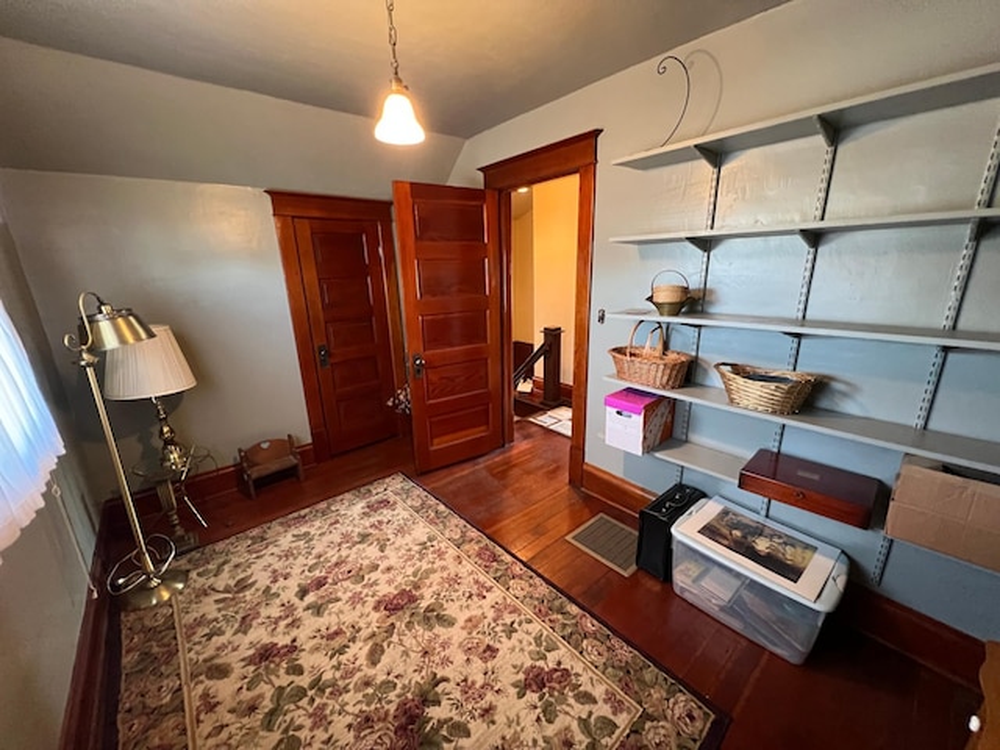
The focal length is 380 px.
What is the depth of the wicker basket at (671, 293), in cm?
174.8
